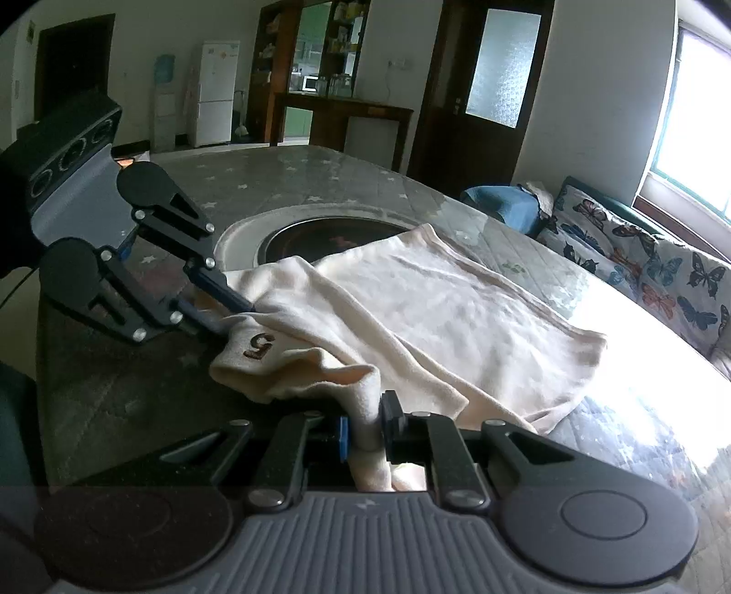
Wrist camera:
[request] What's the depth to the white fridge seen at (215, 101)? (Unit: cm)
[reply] Looks like 335.5 cm.
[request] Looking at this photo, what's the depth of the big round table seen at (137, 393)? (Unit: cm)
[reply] Its depth is about 18.4 cm.
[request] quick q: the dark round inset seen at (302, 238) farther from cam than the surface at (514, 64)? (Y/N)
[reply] N
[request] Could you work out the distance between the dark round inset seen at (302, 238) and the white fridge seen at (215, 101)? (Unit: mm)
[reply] I get 4375 mm.
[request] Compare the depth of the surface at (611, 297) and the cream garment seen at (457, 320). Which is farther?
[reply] The surface at (611, 297) lies farther out.
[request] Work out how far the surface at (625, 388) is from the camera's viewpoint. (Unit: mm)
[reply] I'd say 270 mm.
